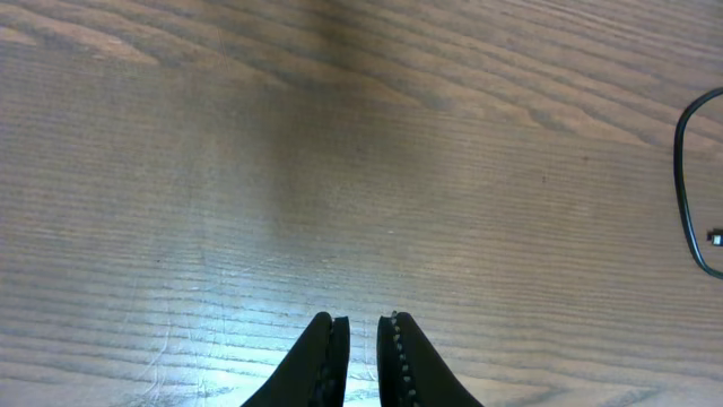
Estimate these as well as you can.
The camera depth at the point at (x=260, y=48) is twenty-two centimetres.
The range from the camera to the point at (x=273, y=327) is twenty-two centimetres.
The estimated depth of the point at (x=327, y=35) from the camera is twenty-three centimetres.
Looking at the point at (x=32, y=354) and the point at (x=580, y=232), the one further back is the point at (x=580, y=232).
The point at (x=273, y=327) and the point at (x=327, y=35) are eighteen centimetres apart.
The estimated depth of the point at (x=75, y=120) from the camera is twenty centimetres.
Measured from the camera, the point at (x=402, y=81) is twenty-four centimetres away.
